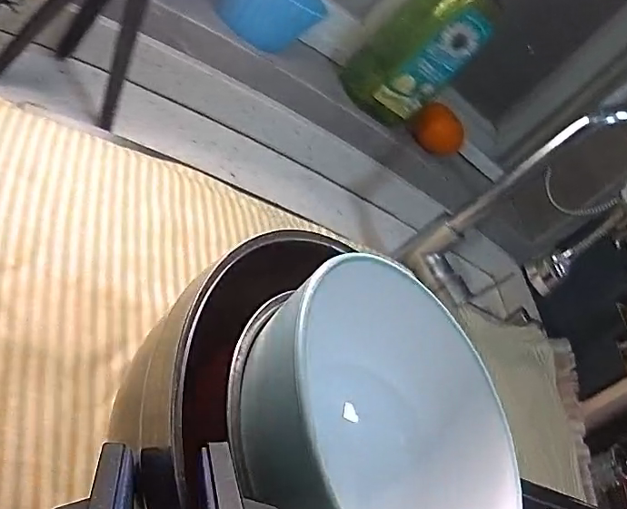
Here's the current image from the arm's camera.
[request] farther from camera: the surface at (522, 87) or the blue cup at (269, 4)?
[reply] The surface at (522, 87) is the farther one.
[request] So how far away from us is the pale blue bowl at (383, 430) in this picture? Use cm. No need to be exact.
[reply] Depth: 16 cm.
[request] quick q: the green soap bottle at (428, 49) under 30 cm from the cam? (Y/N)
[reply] N
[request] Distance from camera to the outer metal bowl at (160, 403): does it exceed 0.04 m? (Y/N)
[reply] Y
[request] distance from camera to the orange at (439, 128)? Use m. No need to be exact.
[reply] Estimated at 0.69 m.
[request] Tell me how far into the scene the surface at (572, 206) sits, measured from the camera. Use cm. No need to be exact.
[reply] It's roughly 83 cm from the lens.
